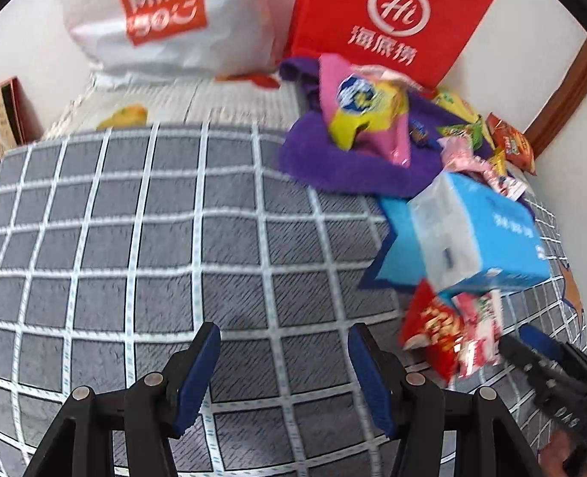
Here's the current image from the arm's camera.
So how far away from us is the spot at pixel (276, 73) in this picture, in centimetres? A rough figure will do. 31 cm
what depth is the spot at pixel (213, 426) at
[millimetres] 103 mm
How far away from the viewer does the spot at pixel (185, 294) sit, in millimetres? 137 mm
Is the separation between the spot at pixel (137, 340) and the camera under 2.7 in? no
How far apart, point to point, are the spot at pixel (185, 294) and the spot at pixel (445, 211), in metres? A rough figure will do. 0.19 m
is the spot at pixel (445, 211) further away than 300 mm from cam no
